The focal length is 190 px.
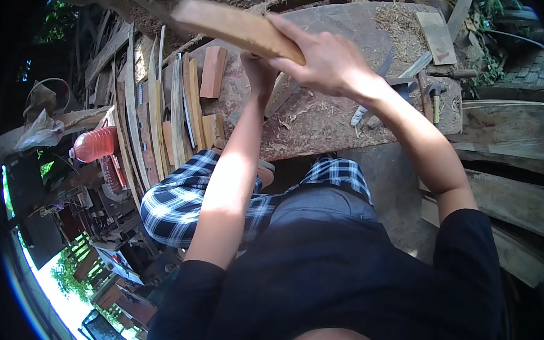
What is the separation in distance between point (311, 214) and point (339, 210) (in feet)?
0.192

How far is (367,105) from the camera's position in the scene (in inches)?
7.64

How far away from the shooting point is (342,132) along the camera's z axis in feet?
1.817

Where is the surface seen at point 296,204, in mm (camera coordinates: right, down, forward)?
(46, 67, 360)

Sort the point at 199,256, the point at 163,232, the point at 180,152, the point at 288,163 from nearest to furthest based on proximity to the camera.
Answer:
1. the point at 199,256
2. the point at 163,232
3. the point at 180,152
4. the point at 288,163

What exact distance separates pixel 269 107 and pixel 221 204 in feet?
1.212

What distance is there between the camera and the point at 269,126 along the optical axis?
0.605 m

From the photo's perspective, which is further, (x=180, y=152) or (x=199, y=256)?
(x=180, y=152)

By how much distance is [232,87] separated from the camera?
590mm

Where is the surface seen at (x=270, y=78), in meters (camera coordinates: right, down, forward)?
(-0.004, -0.162, 0.312)

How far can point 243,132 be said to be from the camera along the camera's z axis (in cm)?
30.1

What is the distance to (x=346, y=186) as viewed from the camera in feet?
1.408

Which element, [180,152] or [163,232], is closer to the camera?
[163,232]

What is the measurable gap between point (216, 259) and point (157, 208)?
16.5 cm

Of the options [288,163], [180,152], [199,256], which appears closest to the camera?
[199,256]

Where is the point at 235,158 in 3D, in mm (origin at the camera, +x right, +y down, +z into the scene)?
(-56, -17, 292)

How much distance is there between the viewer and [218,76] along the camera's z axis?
0.552m

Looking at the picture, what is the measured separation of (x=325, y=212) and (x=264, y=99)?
0.752 feet

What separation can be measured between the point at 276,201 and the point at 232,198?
18.8cm

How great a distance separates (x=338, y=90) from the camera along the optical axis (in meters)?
0.200

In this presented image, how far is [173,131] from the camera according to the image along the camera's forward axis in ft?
2.097

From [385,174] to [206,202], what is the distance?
3.963ft

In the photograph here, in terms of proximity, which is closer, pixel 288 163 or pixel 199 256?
pixel 199 256
